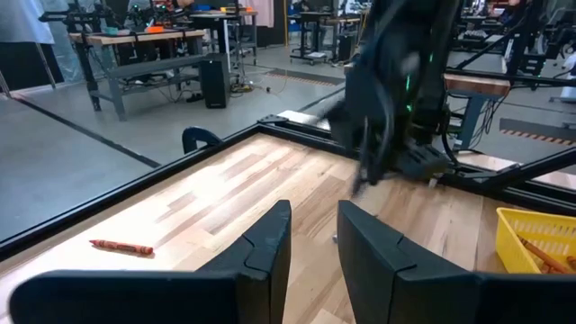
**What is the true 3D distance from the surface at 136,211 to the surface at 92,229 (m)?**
0.06

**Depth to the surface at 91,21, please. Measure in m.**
3.04

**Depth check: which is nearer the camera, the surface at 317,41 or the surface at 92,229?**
surface at 92,229

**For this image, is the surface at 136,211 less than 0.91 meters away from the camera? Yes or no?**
Yes.

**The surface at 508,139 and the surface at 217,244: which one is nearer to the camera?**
surface at 217,244

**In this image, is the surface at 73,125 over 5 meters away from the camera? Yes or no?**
No.

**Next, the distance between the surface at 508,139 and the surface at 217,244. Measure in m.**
3.23

